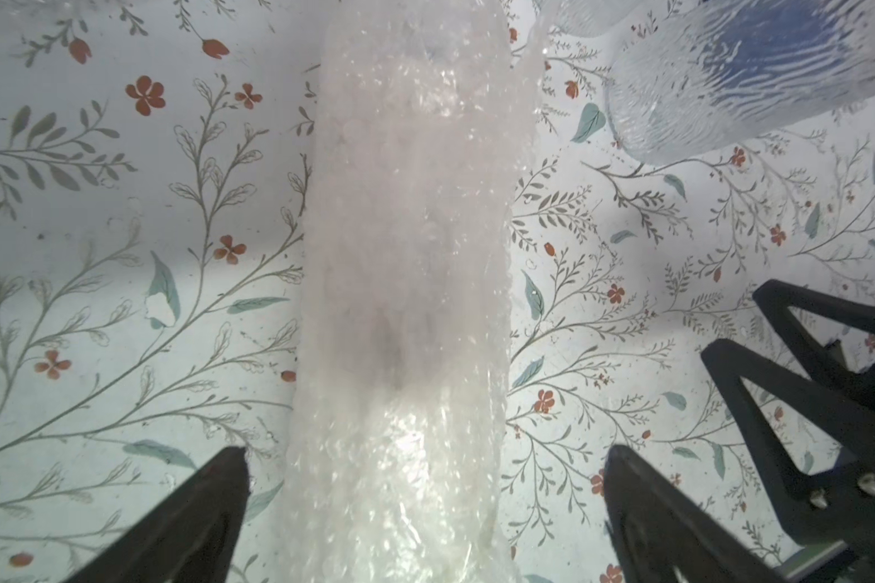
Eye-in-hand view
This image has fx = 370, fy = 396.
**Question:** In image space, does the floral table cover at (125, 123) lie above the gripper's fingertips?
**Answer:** yes

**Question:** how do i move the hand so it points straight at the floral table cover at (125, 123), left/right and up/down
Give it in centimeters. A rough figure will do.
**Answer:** left by 15 cm, then up by 6 cm

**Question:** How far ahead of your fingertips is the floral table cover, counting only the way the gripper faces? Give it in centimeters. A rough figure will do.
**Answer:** 12 cm

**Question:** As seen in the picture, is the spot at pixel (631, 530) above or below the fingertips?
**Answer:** below

